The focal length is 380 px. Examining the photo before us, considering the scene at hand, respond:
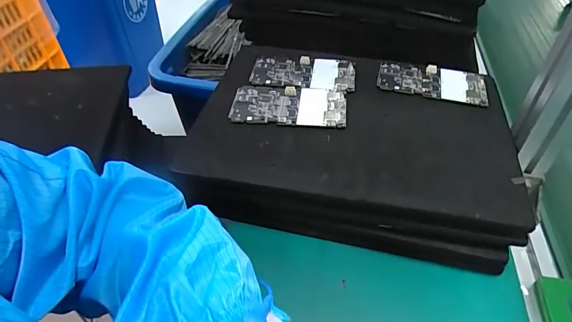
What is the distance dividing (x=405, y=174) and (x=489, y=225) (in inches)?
3.42

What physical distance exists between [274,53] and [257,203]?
0.23 meters

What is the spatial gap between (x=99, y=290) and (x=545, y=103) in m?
0.42

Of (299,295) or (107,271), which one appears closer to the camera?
(107,271)

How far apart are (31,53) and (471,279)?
106.7cm

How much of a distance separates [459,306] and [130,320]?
0.31 metres

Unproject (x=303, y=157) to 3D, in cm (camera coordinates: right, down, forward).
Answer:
(1.8, -0.4, 38.9)

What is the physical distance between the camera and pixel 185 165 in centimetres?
38.6

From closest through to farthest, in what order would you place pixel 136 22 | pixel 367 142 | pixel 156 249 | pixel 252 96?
pixel 156 249
pixel 367 142
pixel 252 96
pixel 136 22

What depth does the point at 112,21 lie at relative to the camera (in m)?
1.47

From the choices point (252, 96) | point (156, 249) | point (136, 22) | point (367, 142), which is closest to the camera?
point (156, 249)

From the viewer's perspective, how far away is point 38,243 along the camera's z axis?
268 mm

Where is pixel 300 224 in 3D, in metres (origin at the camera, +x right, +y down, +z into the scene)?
(0.016, 0.066, 0.397)

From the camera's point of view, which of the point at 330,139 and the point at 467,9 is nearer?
the point at 330,139

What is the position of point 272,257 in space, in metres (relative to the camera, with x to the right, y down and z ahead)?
(-0.015, 0.109, 0.431)

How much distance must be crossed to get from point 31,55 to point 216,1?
0.48 meters

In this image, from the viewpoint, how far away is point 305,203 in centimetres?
37.1

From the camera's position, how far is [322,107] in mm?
433

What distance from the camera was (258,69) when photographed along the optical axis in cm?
48.5

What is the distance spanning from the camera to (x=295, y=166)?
38.0cm

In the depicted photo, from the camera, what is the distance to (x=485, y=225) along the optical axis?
334 mm

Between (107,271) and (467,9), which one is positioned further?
(467,9)

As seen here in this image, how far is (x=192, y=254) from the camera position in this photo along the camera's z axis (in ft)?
0.89
